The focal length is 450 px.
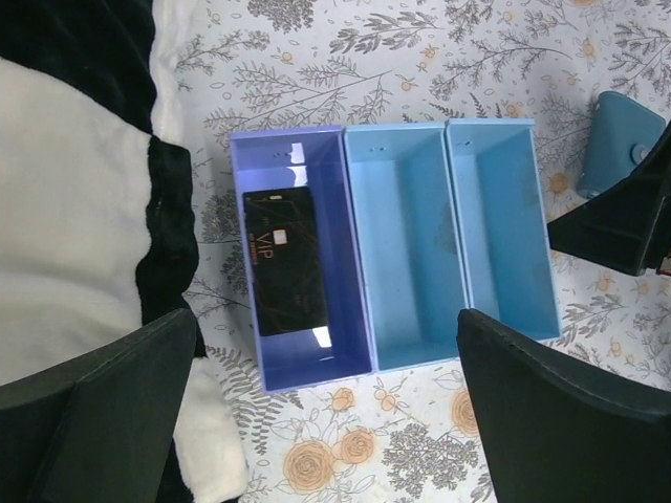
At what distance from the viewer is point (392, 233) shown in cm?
38.0

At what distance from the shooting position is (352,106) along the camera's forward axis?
39.0cm

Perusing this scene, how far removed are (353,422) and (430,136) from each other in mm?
231

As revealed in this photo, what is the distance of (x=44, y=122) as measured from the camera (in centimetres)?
19.2

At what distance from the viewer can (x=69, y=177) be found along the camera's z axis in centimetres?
20.2

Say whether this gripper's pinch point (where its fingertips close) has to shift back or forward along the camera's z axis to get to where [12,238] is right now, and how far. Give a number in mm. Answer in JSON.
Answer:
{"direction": "forward", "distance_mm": 33}

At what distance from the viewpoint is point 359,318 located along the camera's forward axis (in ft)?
1.023

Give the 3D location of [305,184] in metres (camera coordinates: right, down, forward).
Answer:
(-0.024, -0.053, 0.365)

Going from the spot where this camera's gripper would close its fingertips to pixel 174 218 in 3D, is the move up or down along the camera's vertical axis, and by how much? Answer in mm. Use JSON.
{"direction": "up", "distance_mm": 41}

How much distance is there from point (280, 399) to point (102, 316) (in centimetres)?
16.9

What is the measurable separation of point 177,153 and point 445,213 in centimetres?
18.8

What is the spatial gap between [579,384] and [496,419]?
0.038 m

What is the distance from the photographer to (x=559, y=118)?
17.26 inches

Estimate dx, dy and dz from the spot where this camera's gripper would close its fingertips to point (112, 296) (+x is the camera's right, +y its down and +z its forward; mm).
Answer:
(-112, 2, 80)

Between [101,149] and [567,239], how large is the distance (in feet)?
1.018

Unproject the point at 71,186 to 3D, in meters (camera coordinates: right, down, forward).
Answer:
(-0.120, -0.030, 0.203)

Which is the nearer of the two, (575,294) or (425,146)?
(425,146)

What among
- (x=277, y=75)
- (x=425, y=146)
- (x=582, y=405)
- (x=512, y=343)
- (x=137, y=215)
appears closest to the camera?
(x=582, y=405)

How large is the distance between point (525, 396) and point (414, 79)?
36.2 centimetres

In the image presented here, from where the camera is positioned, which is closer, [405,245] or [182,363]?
[182,363]

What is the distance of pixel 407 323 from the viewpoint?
0.373 m

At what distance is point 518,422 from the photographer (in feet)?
0.333

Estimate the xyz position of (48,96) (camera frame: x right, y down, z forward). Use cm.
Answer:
(-12.4, -6.7, 19.3)

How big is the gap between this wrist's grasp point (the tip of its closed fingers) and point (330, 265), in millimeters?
211

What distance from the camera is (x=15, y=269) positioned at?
0.184 m

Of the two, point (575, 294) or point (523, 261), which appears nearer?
point (523, 261)

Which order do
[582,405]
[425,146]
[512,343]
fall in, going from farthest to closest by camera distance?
[425,146] > [512,343] > [582,405]
